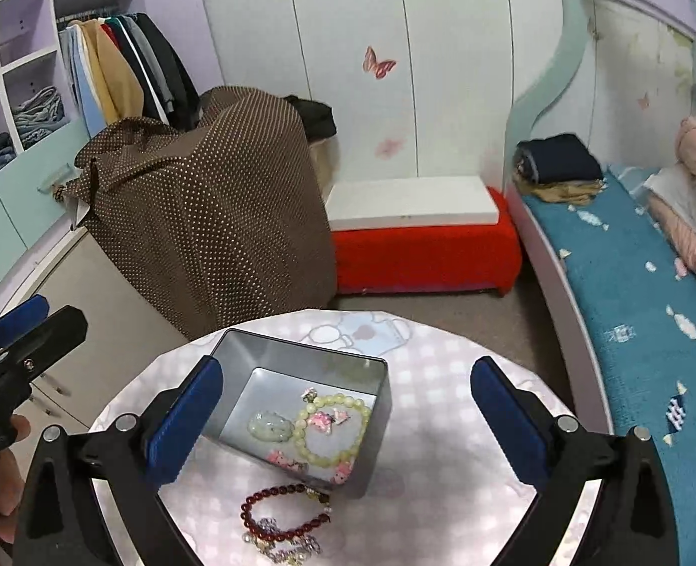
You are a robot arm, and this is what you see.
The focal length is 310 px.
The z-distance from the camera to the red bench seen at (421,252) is 105 centimeters.
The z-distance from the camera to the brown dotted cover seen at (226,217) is 56 centimeters.
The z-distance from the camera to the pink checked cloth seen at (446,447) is 21 centimeters.
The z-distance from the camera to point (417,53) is 87 centimeters.
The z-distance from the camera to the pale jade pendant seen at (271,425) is 25 centimeters.
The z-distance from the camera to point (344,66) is 94 centimeters.
